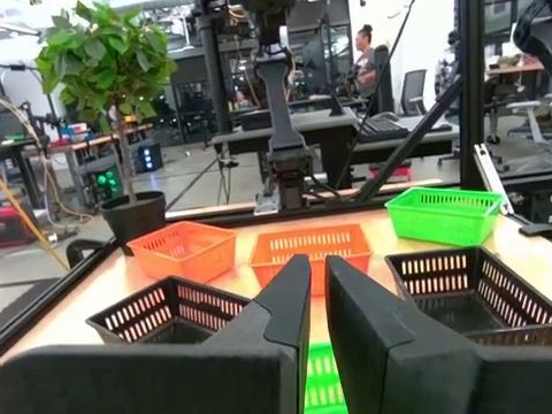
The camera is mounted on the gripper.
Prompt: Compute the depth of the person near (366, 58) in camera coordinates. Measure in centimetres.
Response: 356.9 cm

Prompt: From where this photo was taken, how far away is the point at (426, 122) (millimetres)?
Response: 754 mm

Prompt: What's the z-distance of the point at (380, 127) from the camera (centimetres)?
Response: 125.3 cm

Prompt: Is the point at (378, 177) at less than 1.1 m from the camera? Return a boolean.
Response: True

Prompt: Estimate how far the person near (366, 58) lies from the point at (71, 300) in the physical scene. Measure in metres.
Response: 3.595 m

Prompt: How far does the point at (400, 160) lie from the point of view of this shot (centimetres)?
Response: 78.5 cm

